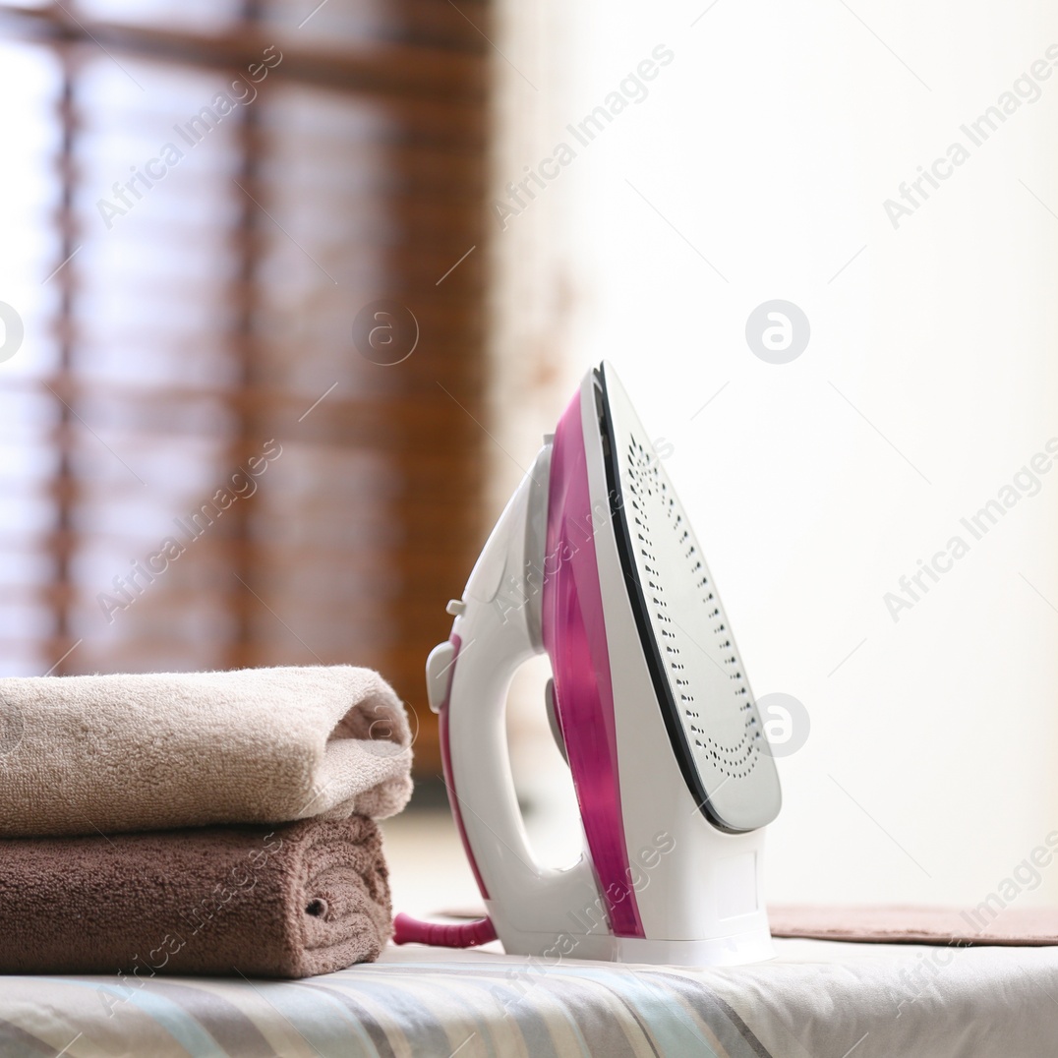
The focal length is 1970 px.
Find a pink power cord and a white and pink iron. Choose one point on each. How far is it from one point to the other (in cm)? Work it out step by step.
Pink power cord: at (442, 932), depth ~ 102.6 cm
White and pink iron: at (610, 712), depth ~ 93.0 cm
Difference across the image ~ 15.0 cm
Depth difference = 102.6 - 93.0 = 9.6 cm
Distance = sqrt(difference across the image**2 + depth difference**2) = sqrt(15.0**2 + 9.6**2) = 17.8 cm
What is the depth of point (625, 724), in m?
0.925
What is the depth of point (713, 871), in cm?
92.9
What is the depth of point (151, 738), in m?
0.846
